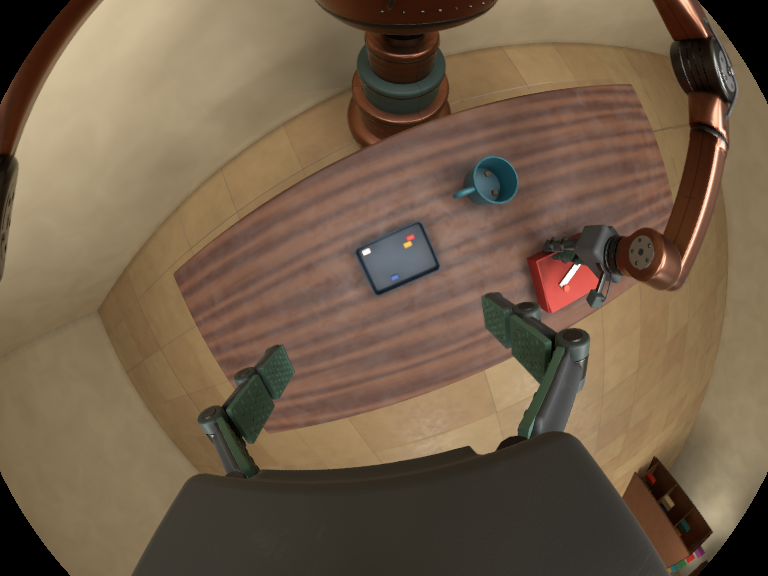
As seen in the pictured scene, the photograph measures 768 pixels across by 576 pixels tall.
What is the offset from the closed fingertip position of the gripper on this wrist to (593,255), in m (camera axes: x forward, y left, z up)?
(0.140, -0.330, 0.084)

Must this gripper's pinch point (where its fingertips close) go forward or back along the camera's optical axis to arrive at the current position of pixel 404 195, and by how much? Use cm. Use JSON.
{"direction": "forward", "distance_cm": 34.1}

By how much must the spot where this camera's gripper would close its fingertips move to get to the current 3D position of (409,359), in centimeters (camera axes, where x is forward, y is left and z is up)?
(42.7, -6.2, -13.7)

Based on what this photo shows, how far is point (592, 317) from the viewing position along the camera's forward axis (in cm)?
139.5

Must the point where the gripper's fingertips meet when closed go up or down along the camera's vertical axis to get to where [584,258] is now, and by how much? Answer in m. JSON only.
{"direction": "up", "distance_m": 0.083}

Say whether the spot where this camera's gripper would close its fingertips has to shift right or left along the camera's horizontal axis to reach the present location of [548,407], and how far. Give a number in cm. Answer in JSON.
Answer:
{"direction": "right", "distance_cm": 5.0}

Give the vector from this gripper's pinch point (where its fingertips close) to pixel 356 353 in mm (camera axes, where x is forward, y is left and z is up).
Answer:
(431, 65, -123)

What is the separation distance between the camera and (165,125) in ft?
2.158

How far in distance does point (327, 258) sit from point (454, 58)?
1.528 m

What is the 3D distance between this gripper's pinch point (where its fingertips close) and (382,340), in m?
0.428

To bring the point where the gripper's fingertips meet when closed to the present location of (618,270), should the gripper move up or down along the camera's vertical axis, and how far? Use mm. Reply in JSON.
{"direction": "up", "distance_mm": 61}

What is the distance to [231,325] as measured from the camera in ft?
1.987

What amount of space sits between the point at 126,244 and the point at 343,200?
2.048 m

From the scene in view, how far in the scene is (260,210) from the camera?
0.530 m

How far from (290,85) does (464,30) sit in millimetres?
976

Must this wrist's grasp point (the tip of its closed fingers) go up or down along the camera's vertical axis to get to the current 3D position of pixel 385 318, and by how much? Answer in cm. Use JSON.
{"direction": "down", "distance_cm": 3.5}

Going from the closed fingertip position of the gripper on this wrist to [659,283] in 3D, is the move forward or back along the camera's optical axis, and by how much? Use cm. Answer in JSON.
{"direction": "forward", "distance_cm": 3.3}

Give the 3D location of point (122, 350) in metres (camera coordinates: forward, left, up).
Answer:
(1.784, 3.007, -0.719)

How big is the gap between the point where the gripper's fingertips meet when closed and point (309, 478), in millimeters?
124

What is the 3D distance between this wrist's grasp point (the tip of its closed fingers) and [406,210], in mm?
401
